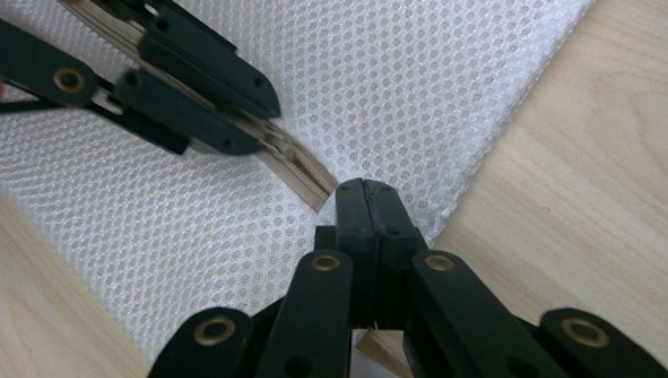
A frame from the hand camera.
farther from camera: the zipper near (295, 169) or the point at (279, 22)? Answer: The point at (279, 22) lies farther out.
Of the point at (560, 24) and the point at (40, 55), which lies nearer to the camera? Answer: The point at (40, 55), it seems.
So how far away from us is the point at (273, 174) in this picture? Use inches. Answer: 4.6 inches from the camera.
How far from the camera would you say the point at (621, 153) is? Use inches. Answer: It's about 4.1 inches away.
I'd like the distance from the camera to the point at (468, 150). Use inches. Answer: 4.1 inches.
